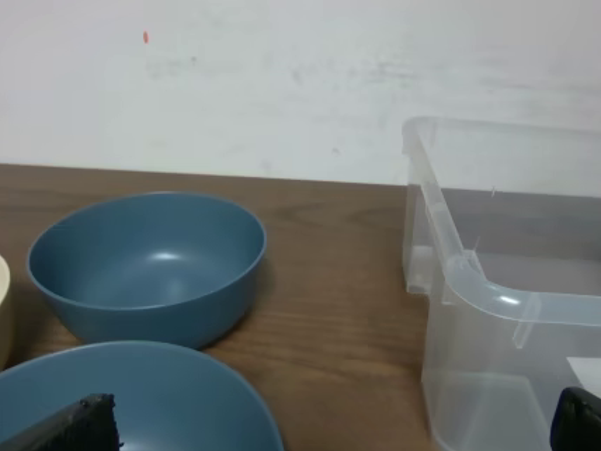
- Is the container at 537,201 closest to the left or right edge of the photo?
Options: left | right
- right
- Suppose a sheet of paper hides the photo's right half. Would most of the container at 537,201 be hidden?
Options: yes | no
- yes
